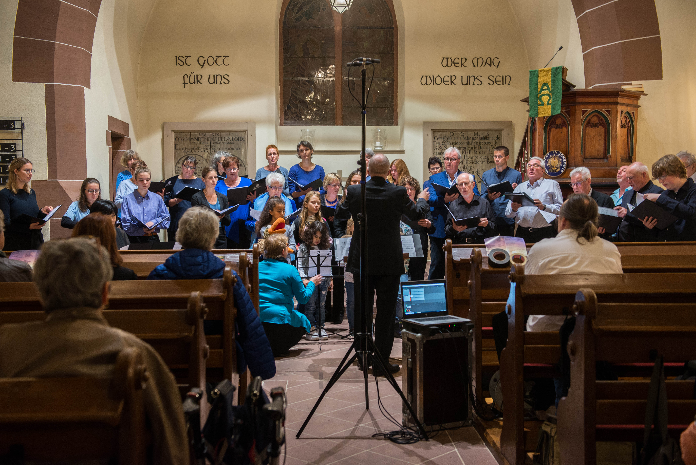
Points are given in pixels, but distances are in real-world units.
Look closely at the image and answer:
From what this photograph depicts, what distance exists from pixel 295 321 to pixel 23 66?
4.52 m

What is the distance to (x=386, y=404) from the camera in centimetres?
371

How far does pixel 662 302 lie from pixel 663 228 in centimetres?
259

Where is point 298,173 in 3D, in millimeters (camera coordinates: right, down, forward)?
(-654, -773, 7473)

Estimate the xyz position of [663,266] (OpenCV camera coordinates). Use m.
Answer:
(1.95, 0.21, 3.52)

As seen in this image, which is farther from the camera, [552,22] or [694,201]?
[552,22]

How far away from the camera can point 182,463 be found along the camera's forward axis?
4.98 ft

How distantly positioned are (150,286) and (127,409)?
1311 millimetres

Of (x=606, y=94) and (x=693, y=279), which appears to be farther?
(x=606, y=94)

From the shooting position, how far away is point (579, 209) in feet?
9.66

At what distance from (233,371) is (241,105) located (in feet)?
22.9

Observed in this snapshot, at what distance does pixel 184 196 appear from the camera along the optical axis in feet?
19.2

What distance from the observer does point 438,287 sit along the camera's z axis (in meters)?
3.69

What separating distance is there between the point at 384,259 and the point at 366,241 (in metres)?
0.83

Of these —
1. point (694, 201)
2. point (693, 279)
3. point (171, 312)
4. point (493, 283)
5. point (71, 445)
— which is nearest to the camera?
point (71, 445)

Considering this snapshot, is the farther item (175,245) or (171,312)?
(175,245)

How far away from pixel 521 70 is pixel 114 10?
247 inches

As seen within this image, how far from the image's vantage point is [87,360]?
143 cm

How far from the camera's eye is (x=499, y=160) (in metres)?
6.50

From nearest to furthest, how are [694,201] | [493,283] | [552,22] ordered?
1. [493,283]
2. [694,201]
3. [552,22]

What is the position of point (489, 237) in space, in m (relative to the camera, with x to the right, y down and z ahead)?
(1.28, 0.05, 5.13)

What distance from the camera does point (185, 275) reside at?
2916mm

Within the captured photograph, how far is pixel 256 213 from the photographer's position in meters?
5.79
